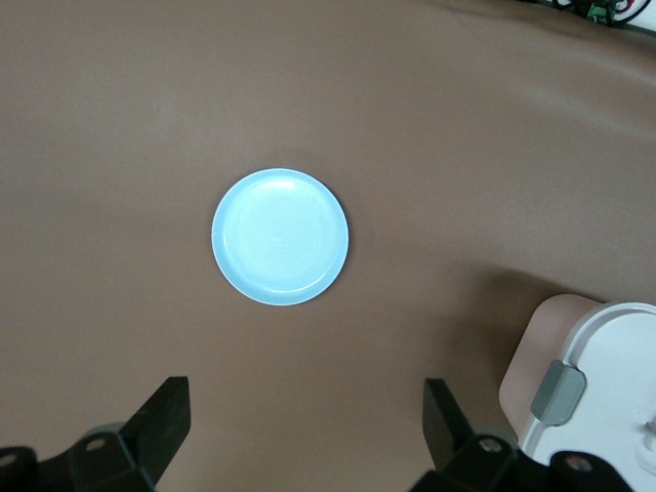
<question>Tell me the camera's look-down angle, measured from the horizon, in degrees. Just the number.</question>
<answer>83</answer>
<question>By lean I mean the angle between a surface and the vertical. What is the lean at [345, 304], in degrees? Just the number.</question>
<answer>90</answer>
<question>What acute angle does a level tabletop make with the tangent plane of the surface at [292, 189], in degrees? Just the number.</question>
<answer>7</answer>
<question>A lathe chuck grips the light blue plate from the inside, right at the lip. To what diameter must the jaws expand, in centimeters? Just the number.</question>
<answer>17.1</answer>
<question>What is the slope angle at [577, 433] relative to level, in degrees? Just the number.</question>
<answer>2</answer>
